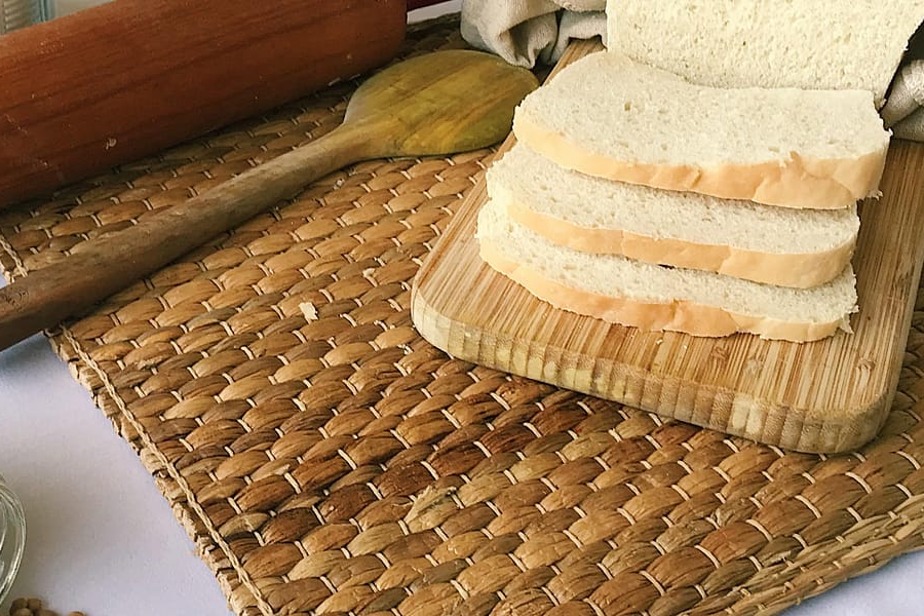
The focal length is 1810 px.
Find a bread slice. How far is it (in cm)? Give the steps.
Pixel: (660, 290)
Opposite edges: (480, 252), (845, 324)
Span in the image = √((845 - 480)² + (324 - 252)²) = 372 px
Real span ≈ 12.0 cm
Distance = focal length × real span / span in the image = 1810 × 12.0 / 372 = 58.4 cm
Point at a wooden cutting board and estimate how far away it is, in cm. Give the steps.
Pixel: (686, 363)
Opposite edges: (421, 333), (908, 329)
Span in the image = √((908 - 421)² + (333 - 329)²) = 487 px
Real span ≈ 15.7 cm
Distance = focal length × real span / span in the image = 1810 × 15.7 / 487 = 58.4 cm
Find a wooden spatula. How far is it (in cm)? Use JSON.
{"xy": [160, 237], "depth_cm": 64.1}
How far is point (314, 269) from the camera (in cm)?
64.6
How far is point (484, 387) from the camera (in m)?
0.596
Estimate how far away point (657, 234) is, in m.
0.584
